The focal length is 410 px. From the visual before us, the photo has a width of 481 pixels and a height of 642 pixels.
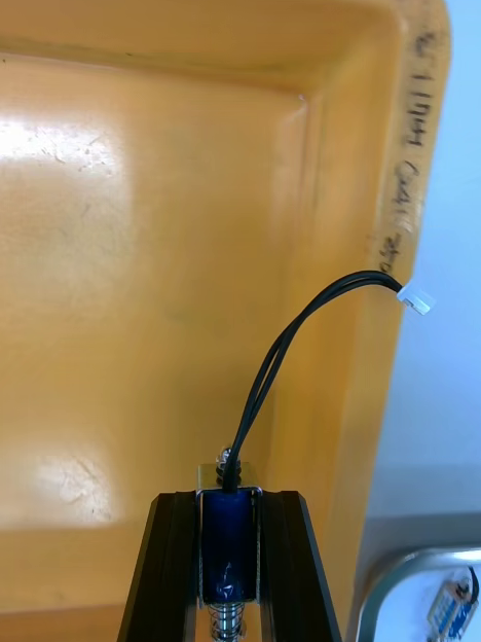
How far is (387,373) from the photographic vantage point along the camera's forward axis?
141 millimetres

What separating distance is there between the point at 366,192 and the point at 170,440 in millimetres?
146

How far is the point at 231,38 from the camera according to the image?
13.8 cm

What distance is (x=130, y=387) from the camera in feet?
0.63

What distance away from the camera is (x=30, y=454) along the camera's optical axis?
19.3 cm

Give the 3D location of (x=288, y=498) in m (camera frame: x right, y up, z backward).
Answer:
(0.011, -0.043, -0.098)

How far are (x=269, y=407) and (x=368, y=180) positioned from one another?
0.12 metres

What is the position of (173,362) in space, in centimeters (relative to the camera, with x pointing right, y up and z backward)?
(-3.2, -2.0, -19.4)

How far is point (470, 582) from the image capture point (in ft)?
0.84

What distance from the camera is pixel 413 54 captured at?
0.392ft

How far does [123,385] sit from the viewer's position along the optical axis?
0.632ft

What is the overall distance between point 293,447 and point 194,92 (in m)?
0.16

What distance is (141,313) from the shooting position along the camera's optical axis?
186mm

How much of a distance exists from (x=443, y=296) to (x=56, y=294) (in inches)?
7.58

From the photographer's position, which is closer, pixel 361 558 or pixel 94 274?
pixel 94 274

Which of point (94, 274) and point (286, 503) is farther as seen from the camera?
point (94, 274)

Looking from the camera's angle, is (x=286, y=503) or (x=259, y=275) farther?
(x=259, y=275)
